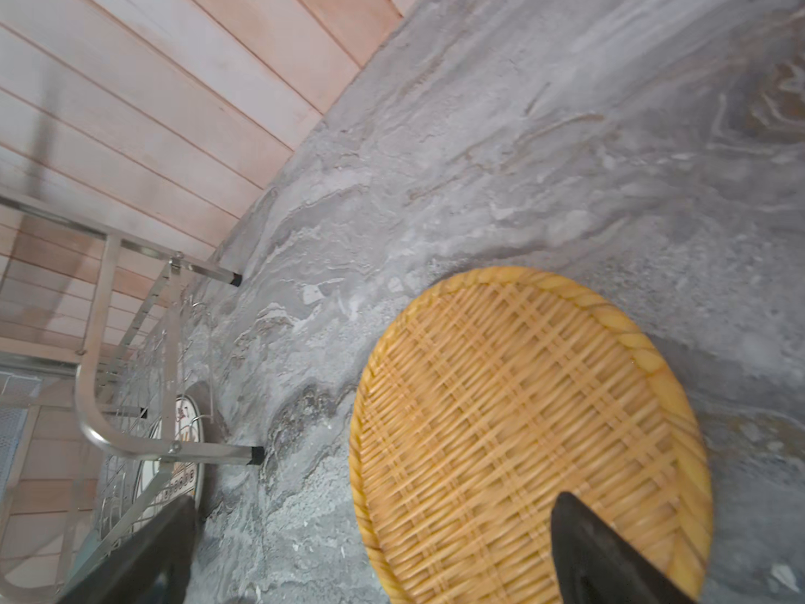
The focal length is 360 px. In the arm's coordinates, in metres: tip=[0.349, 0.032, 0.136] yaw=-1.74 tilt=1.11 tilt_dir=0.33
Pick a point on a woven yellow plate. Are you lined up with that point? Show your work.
Woven yellow plate: pixel (522, 399)
Spot straight below the gripper: (557, 506)
Gap right in the picture ≈ -0.005 m
Gap up in the picture ≈ 0.047 m
Picture right, in the arm's axes = (cos(yaw), sin(yaw)) = (cos(-1.74), sin(-1.74)) = (-0.168, -0.986)
Picture up, in the arm's axes = (-sin(yaw), cos(yaw)) = (0.986, -0.168)
Move = gap right × picture right + gap up × picture up = -0.005 × (-0.168, -0.986) + 0.047 × (0.986, -0.168) = (0.047, -0.003) m
New position = tip + move = (0.349, 0.032) + (0.047, -0.003) = (0.396, 0.029) m
Length of the move = √(0.047² + (-0.003)²) = 0.047 m
Lined up (within 0.02 m)? 0.047 ≥ 0.02, so no
